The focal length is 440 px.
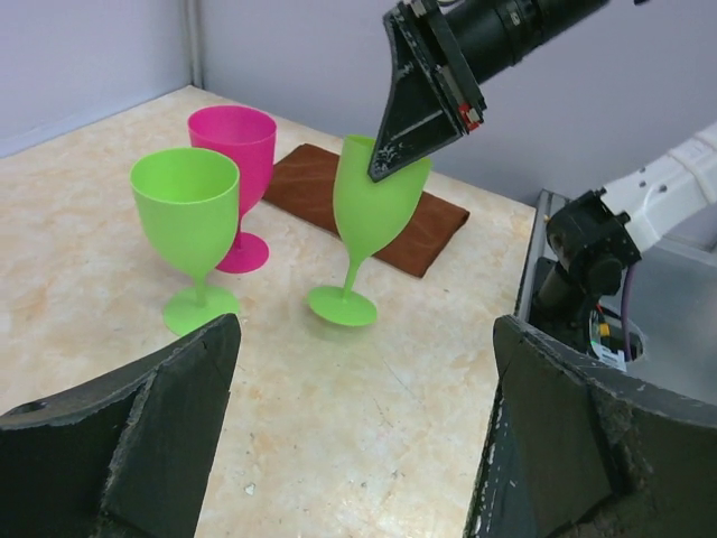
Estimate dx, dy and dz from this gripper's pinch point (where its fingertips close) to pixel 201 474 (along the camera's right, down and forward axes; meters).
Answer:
(-0.045, 0.036, -0.033)

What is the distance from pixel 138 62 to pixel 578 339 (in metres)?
0.84

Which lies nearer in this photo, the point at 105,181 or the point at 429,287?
the point at 429,287

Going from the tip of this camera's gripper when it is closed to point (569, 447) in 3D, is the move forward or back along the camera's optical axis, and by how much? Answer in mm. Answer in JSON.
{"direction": "back", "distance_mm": 55}

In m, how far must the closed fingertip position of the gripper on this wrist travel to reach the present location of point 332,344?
0.31

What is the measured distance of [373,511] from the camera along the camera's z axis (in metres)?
0.34

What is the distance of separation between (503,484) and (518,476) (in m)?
0.02

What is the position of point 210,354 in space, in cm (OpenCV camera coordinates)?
(-4.3, 2.4, 12.3)

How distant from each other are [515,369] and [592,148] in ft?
2.28

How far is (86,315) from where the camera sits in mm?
426

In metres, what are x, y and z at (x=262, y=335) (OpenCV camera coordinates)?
(-0.103, 0.067, 0.445)

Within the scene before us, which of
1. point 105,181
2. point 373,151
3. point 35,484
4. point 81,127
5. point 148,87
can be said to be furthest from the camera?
point 148,87

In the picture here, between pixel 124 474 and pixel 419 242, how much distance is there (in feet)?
1.71

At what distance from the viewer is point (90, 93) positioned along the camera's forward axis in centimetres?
71.4

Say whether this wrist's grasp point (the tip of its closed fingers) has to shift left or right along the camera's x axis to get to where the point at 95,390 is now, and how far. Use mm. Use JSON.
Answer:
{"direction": "left", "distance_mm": 54}

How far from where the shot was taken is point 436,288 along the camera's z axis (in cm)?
54.1

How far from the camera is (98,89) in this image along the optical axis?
2.372 feet

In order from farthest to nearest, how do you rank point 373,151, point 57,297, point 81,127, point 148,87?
point 148,87
point 81,127
point 57,297
point 373,151

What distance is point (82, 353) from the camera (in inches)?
15.59

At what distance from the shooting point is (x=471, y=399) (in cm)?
43.1

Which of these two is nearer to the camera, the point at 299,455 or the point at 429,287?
the point at 299,455

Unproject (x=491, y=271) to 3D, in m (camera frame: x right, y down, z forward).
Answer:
(0.169, 0.003, 0.584)

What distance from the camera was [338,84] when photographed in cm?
79.8

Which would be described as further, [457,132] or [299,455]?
[299,455]

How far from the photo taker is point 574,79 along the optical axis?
0.66 meters

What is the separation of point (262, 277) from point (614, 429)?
45.9 centimetres

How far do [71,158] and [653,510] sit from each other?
29.19 inches
